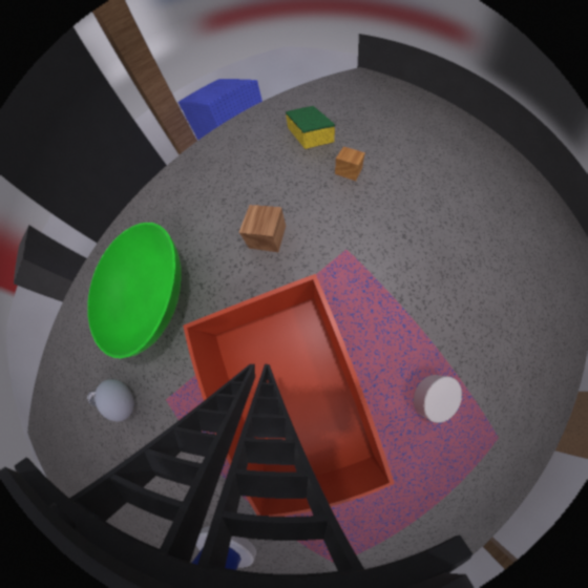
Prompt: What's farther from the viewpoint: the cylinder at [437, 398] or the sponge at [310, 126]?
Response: sponge

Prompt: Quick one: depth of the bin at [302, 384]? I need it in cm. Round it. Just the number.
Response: 21

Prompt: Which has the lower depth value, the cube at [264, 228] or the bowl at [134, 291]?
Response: cube

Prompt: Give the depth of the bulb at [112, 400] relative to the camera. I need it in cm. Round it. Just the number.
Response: 18

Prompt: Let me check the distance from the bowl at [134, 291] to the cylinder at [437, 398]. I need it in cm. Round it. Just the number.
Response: 41

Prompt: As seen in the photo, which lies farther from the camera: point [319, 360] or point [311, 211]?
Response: point [311, 211]

